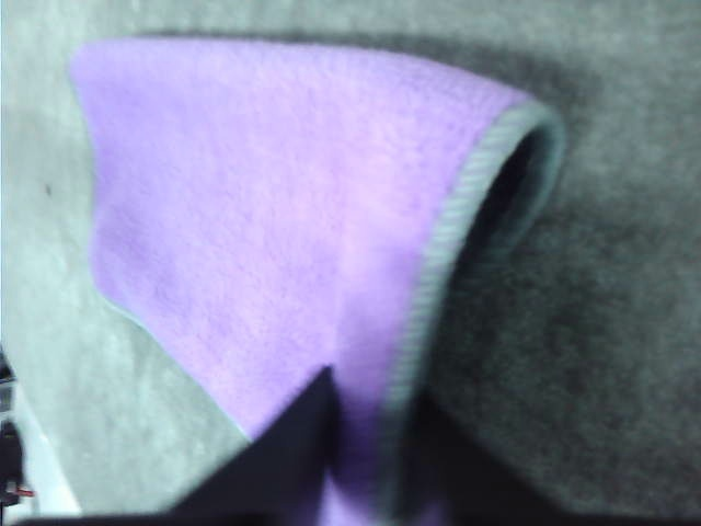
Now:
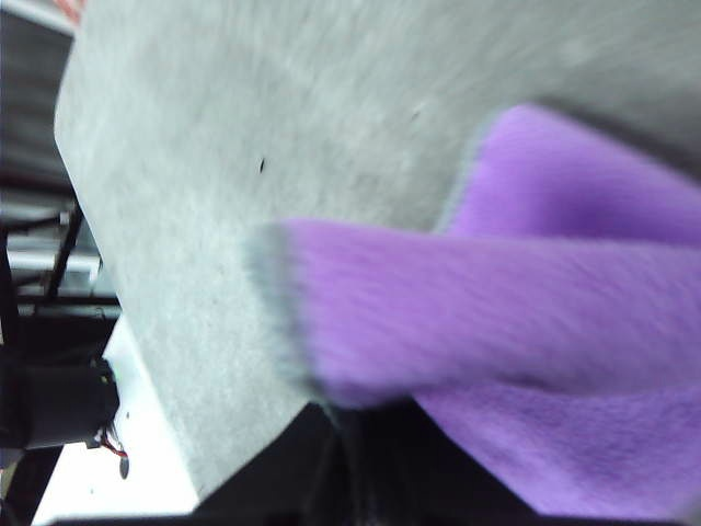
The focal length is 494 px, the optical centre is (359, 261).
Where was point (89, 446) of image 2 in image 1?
[10, 504]
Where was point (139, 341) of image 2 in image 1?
[22, 388]
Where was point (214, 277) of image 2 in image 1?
[43, 297]
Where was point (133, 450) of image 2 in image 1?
[37, 488]
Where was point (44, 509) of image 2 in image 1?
out of view
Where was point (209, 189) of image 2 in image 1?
[31, 231]
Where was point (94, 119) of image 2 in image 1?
out of view
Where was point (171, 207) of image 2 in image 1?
[18, 264]
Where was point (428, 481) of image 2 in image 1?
on the gripper
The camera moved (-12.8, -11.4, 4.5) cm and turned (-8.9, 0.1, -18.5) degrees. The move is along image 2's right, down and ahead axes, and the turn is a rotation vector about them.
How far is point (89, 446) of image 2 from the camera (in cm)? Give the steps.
Same point in image 1: (10, 504)
Lens distortion: small
Corrected for the turn = (10, 504) rotated by (8.9, -0.1, 18.5) degrees = (-21, 301)
Disparity in y = 301 − 446 = -145 px
Pixels from centre = 301 − 261 = 40 px
Depth = (focal length × move down − pixels from centre × move ahead) ÷ disparity = (494 × (-11.4) − 40 × 4.5) ÷ (-145) = (-5631.6 − 180) ÷ (-145) = -5811.6 ÷ (-145) = 40.1 cm
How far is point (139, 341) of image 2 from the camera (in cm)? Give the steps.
Same point in image 1: (22, 388)
Lens distortion: small
Corrected for the turn = (22, 388) rotated by (8.9, -0.1, 18.5) degrees = (14, 199)
Disparity in y = 199 − 341 = -142 px
Pixels from centre = 199 − 261 = -62 px
Depth = (focal length × move down − pixels from centre × move ahead) ÷ disparity = (494 × (-11.4) − (-62) × 4.5) ÷ (-142) = (-5631.6 − (-279)) ÷ (-142) = -5352.6 ÷ (-142) = 37.7 cm
